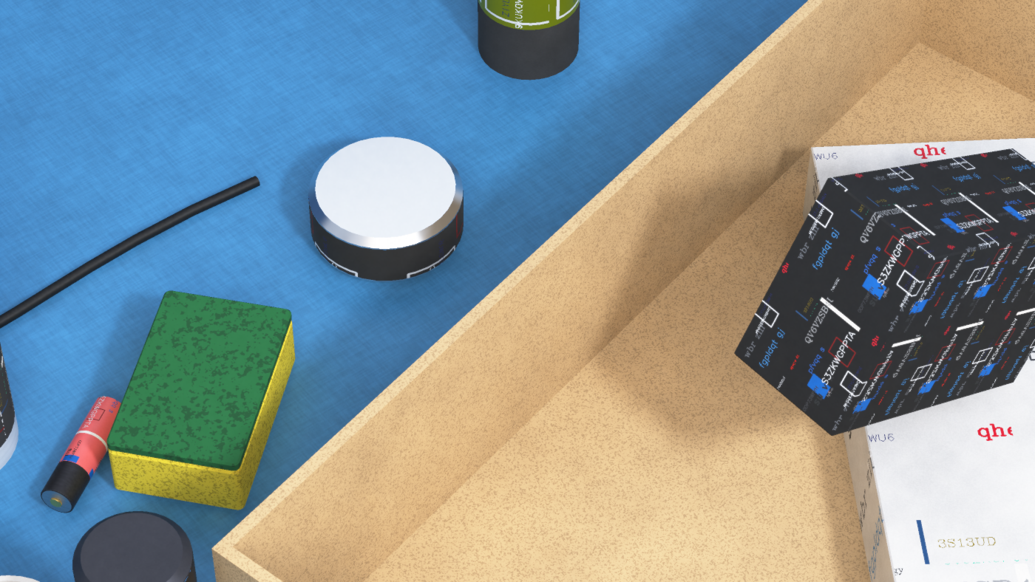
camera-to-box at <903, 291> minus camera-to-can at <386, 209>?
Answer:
-0.27m.
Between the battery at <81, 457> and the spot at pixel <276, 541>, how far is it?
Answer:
0.17m.
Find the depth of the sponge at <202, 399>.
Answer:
1.36m.
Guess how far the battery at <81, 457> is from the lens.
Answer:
1.37m.
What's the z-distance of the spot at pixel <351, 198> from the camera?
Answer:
1.46m.
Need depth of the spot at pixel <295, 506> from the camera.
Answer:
1.23m.
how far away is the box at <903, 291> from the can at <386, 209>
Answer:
0.36m.
